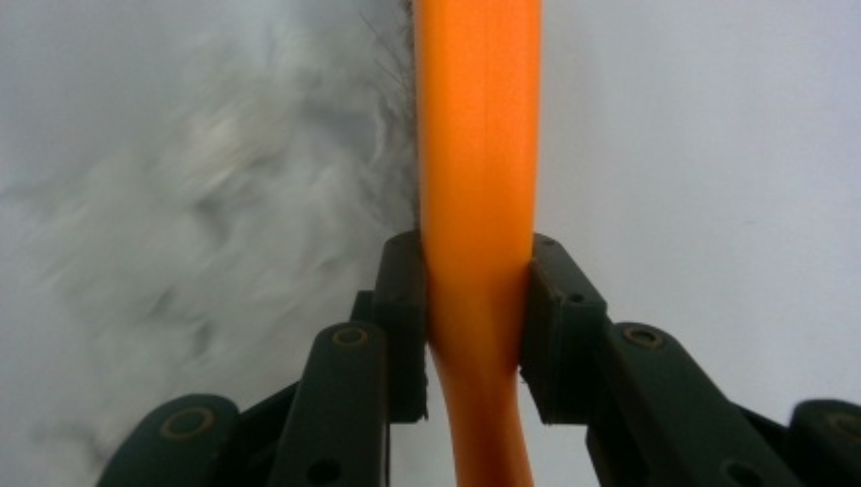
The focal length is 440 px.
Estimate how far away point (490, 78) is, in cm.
8.0
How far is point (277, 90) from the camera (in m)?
0.145
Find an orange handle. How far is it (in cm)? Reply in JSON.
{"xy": [476, 35], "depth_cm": 7.9}
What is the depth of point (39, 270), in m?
0.134
